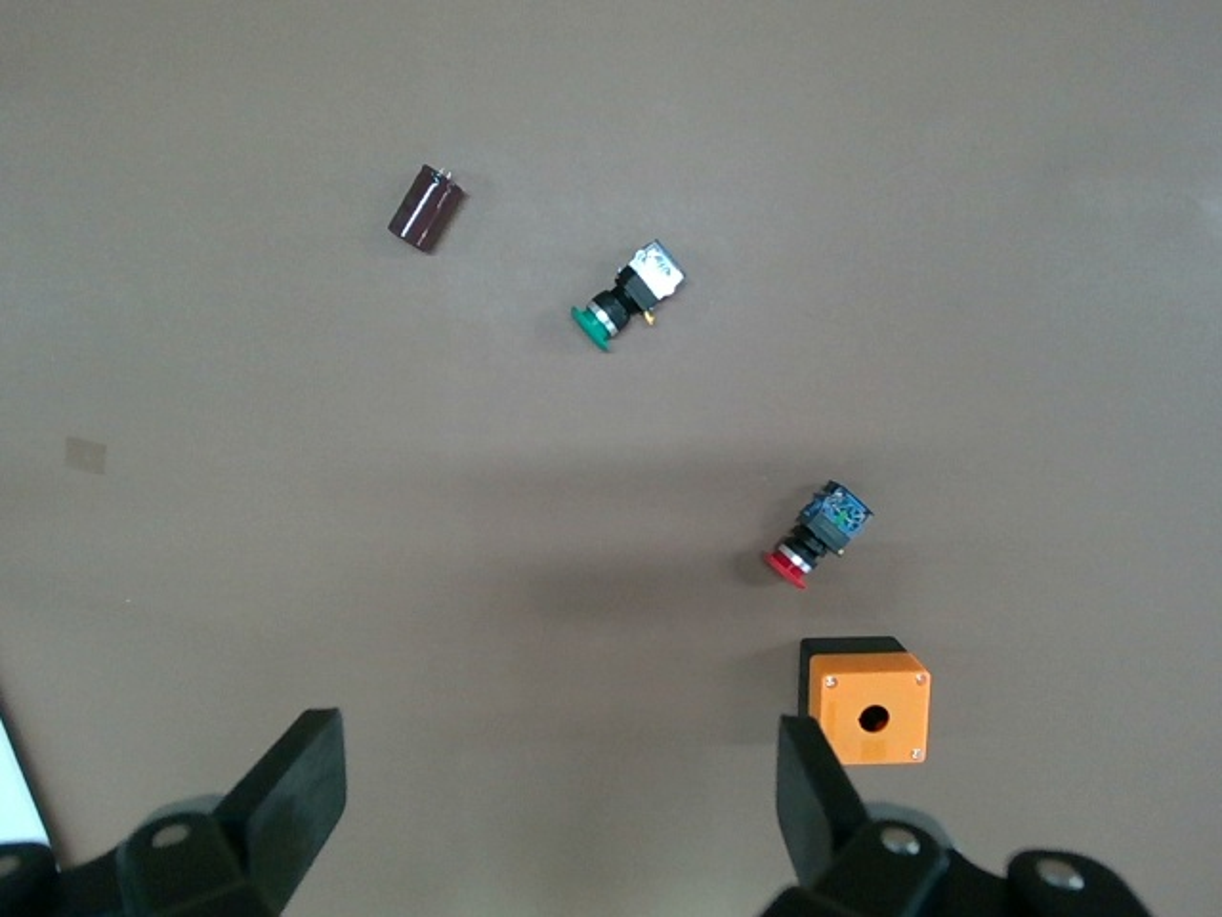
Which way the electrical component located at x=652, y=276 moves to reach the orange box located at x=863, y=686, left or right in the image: right.
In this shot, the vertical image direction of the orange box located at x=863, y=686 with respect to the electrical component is down.
